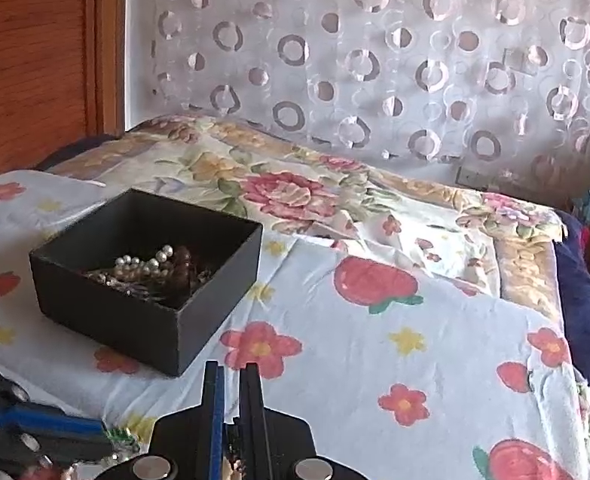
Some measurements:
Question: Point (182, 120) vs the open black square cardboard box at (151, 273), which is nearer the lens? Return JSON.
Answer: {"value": "open black square cardboard box at (151, 273)"}

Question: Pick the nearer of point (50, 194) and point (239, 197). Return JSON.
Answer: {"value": "point (50, 194)"}

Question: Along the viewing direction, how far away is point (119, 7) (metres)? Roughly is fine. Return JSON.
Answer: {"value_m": 2.0}

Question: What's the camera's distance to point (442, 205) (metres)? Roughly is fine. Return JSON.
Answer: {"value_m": 1.3}

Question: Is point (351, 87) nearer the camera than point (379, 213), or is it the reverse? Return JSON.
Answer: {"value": "point (379, 213)"}

